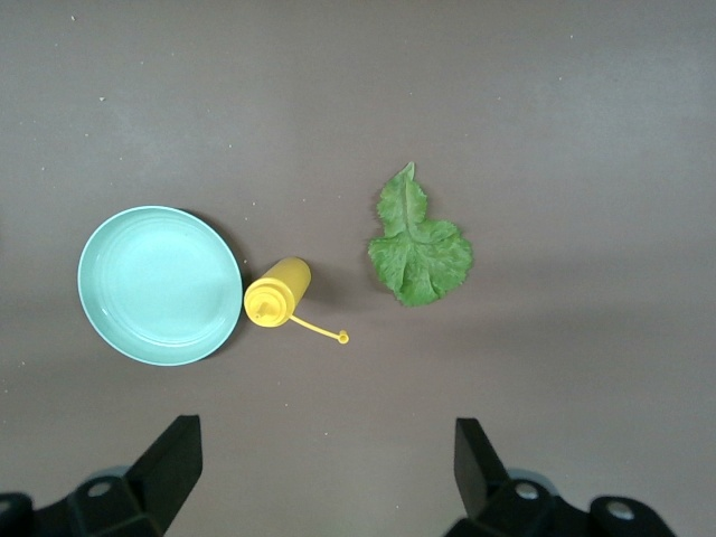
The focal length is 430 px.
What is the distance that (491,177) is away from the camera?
52.0 centimetres

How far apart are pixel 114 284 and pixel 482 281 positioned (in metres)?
0.460

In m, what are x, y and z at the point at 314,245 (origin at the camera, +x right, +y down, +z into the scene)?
(-0.057, -0.031, 0.536)

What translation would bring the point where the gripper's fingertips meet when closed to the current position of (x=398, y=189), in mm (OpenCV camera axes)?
(56, -156, 352)

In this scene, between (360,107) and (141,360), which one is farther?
(141,360)

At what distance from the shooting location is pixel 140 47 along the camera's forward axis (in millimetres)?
489

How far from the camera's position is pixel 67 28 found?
0.485 m

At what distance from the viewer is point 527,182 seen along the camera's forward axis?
52.1 cm

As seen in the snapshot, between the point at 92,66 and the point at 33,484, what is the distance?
0.565 metres

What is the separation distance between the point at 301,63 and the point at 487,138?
23.3cm

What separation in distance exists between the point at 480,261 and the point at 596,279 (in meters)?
0.151

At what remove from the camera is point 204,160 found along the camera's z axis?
1.686ft

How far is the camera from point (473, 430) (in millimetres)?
136

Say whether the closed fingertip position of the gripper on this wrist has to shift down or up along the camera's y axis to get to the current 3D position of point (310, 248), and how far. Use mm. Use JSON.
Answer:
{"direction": "up", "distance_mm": 87}

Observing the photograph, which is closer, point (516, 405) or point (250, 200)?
point (250, 200)

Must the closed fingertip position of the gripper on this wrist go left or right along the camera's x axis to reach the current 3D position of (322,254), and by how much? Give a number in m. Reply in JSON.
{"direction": "left", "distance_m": 0.037}

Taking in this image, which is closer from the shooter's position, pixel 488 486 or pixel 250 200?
pixel 488 486

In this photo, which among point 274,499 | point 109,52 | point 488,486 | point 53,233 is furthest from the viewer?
point 274,499

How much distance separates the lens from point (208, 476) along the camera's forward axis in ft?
1.964

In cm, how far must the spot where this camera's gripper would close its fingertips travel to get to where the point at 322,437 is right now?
45.7

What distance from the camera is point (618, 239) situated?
0.534m

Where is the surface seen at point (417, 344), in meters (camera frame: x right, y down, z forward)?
(0.073, 0.095, 0.561)

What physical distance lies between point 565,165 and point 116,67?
0.538 metres

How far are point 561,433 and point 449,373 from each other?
180 mm

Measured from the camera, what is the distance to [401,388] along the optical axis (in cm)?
57.3

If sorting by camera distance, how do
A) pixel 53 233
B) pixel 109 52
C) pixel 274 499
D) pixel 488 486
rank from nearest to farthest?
pixel 488 486 < pixel 109 52 < pixel 53 233 < pixel 274 499

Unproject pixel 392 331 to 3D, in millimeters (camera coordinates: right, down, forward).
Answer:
(40, 78, 558)
